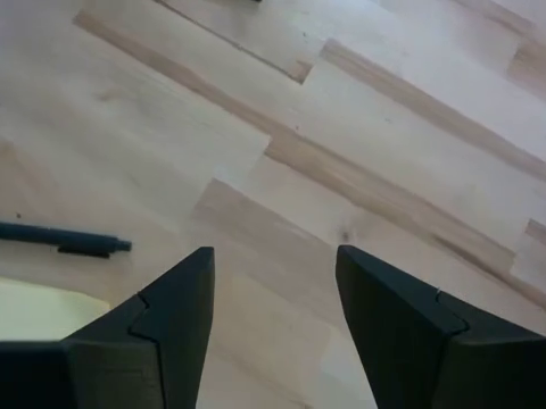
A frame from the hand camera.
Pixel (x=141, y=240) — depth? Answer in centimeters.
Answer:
Roughly 22.2 centimeters
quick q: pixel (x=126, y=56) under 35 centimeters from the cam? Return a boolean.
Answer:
True
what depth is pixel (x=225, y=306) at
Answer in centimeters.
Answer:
Roughly 22.4 centimeters
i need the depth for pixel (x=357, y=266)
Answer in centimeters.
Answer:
Roughly 9.2 centimeters
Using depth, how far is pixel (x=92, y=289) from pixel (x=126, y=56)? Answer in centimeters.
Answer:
Roughly 15.1 centimeters
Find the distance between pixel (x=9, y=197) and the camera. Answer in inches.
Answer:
Roughly 8.3 inches
